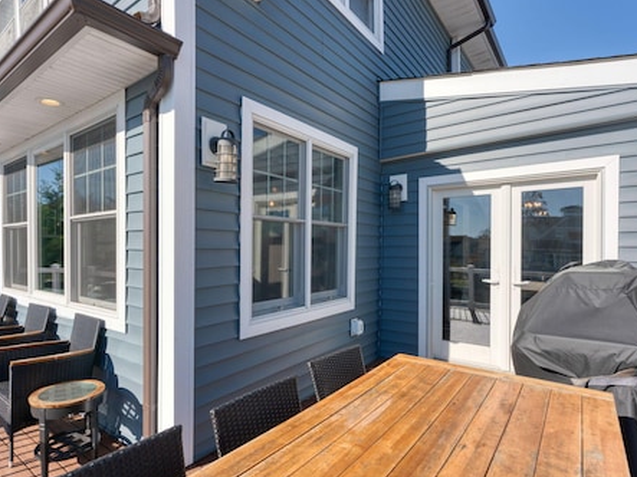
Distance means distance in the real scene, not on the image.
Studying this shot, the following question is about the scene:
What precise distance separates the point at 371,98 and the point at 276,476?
436 centimetres

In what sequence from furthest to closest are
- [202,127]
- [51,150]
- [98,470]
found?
1. [51,150]
2. [202,127]
3. [98,470]

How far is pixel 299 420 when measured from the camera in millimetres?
1559

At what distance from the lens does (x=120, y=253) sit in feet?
8.86

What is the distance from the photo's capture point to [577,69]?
3.74 meters

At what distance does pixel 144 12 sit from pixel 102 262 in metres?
1.87

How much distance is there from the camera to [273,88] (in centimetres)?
319

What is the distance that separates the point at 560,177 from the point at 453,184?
960 millimetres

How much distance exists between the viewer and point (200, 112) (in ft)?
8.30

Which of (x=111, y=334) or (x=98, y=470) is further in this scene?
(x=111, y=334)

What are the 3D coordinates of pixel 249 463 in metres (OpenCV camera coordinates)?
(-0.23, 0.73, 1.23)

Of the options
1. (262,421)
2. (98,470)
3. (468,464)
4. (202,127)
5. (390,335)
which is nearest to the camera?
(98,470)

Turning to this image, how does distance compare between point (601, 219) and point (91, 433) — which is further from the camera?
point (601, 219)

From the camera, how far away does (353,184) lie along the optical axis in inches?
170

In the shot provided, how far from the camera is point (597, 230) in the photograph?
12.3ft

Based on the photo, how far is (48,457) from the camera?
221cm

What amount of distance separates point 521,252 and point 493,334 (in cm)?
89

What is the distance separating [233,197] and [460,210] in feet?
9.02

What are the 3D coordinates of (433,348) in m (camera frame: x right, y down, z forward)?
(1.30, 1.27, 4.54)

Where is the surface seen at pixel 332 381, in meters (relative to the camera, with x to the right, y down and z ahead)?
(0.07, 0.79, 2.14)

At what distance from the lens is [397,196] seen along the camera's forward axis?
185 inches

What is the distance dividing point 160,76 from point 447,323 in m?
3.80

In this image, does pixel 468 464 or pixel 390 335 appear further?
pixel 390 335
